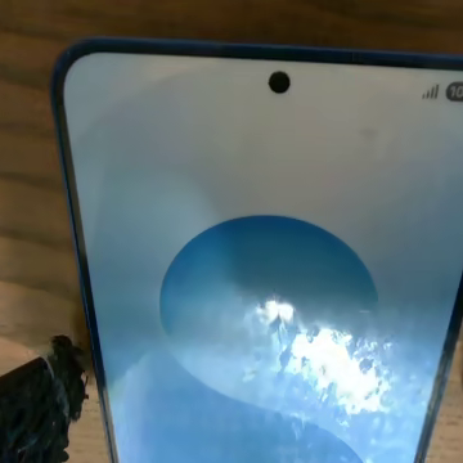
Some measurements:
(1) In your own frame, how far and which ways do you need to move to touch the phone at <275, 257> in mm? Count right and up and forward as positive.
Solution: [0, 34, -3]
